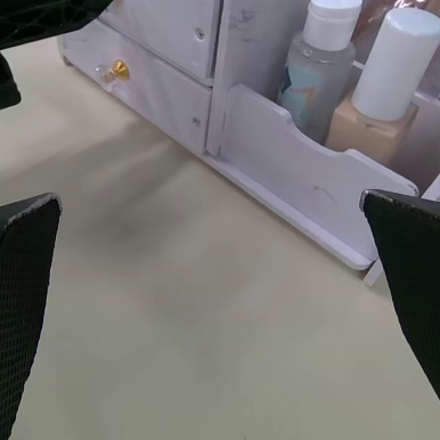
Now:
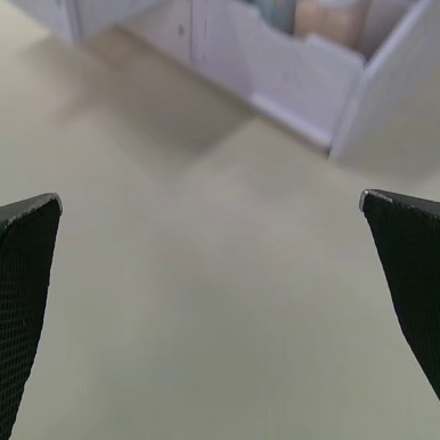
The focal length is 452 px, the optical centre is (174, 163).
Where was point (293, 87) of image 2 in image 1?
[325, 199]
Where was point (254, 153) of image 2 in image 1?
[277, 269]
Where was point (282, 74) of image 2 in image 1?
[312, 184]
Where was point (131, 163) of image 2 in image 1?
[135, 279]
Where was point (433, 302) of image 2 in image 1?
on the gripper
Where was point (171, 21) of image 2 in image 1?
[185, 110]
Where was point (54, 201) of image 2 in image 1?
on the gripper
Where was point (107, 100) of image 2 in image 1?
[108, 195]
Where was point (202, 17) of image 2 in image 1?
[221, 111]
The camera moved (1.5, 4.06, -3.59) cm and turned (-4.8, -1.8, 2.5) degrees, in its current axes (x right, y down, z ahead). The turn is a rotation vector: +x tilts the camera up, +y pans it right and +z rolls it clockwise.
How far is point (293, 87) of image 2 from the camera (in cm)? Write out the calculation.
In image 1: (325, 199)
Lens distortion: small
Without the rotation = (325, 199) rotated by (4.8, 1.8, -2.5) degrees = (341, 154)
Shift in y = 154 − 87 = 67 px
Pixels from centre = 154 − 163 = -9 px
Depth = (focal length × move down − pixels from centre × move ahead) / shift = (452 × 4.06 − (-9) × (-3.59)) / 67 = (1835.12 − 32.31) / 67 = 1802.81 / 67 = 26.9 cm
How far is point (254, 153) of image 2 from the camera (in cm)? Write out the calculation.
In image 1: (277, 269)
Lens distortion: small
Without the rotation = (277, 269) rotated by (4.8, 1.8, -2.5) degrees = (294, 226)
Shift in y = 226 − 153 = 73 px
Pixels from centre = 226 − 163 = 63 px
Depth = (focal length × move down − pixels from centre × move ahead) / shift = (452 × 4.06 − 63 × (-3.59)) / 73 = (1835.12 − (-226.17)) / 73 = 2061.29 / 73 = 28.2 cm
